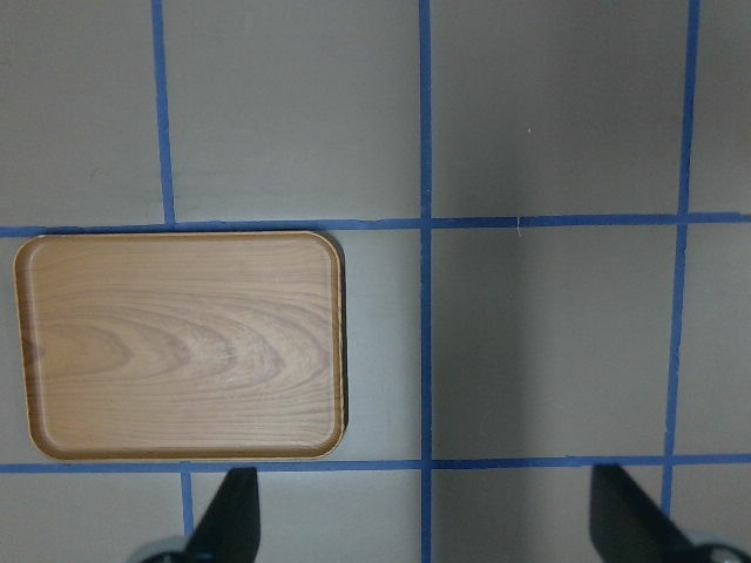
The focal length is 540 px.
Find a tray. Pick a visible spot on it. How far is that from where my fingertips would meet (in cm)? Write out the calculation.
Where the fingertips would meet: at (420, 478), depth ≈ 16.0 cm
Tray: at (183, 347), depth ≈ 52.8 cm
Ahead = object depth - fingertip depth = 52.8 - 16.0 = 36.8 cm
Right of the fingertips ≈ -20.3 cm
Down from the fingertips ≈ 0.7 cm
Total distance = √(ahead² + right² + down²) = √(36.8² + (-20.3)² + 0.7²) = 42.0 cm
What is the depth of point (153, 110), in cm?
50.2
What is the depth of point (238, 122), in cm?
50.3
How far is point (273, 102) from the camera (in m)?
0.500
